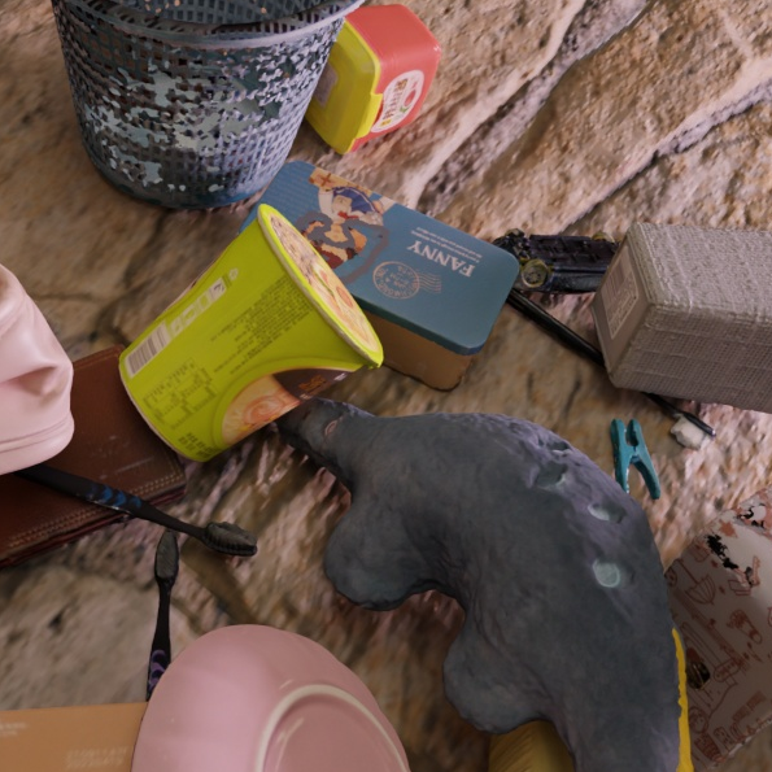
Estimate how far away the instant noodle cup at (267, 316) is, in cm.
67.9
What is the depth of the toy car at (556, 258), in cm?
79.7
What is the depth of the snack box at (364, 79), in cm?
85.0
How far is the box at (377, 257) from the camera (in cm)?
76.2
